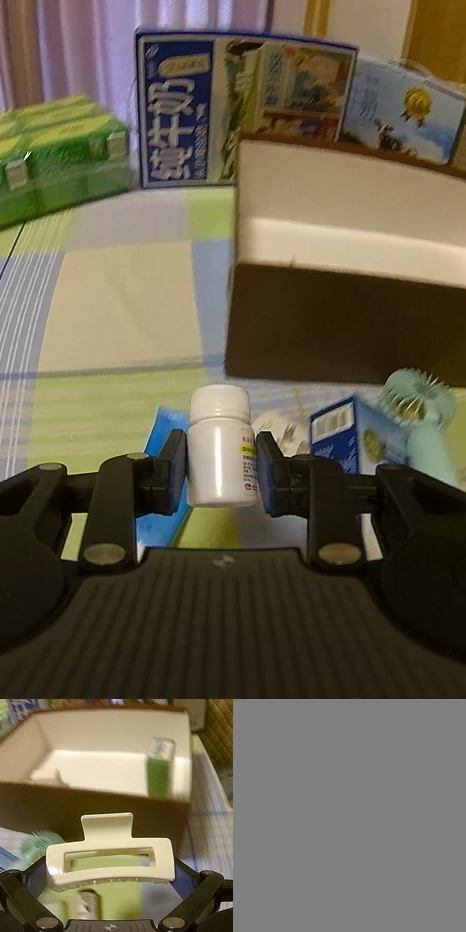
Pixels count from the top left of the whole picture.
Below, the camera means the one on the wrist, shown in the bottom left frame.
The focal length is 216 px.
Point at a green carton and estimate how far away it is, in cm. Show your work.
Position in the image: (158, 766)
Edge pixels: (146, 766), (172, 768)
Apparent span = √((172 - 146)² + (768 - 766)²) = 26 px
True span ≈ 3.1 cm
Depth = focal length · true span / apparent span = 216 · 3.1 / 26 = 25.8 cm
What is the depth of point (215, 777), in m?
0.386
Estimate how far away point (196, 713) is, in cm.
44.5
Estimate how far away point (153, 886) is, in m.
0.264
